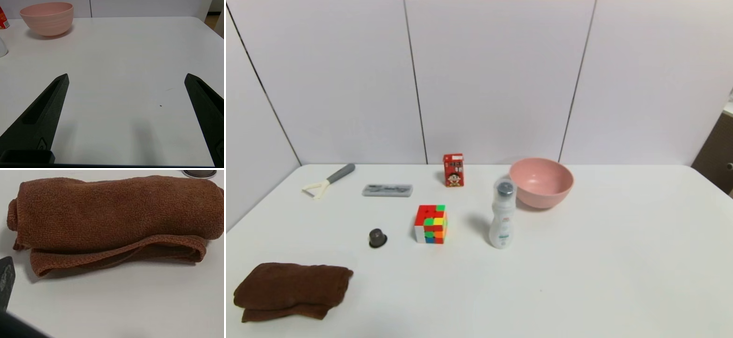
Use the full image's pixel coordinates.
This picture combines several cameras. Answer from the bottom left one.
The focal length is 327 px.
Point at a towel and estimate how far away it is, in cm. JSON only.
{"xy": [117, 222], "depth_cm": 23.2}
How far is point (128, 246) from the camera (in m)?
0.24
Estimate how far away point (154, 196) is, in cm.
23.7
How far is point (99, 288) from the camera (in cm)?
23.6
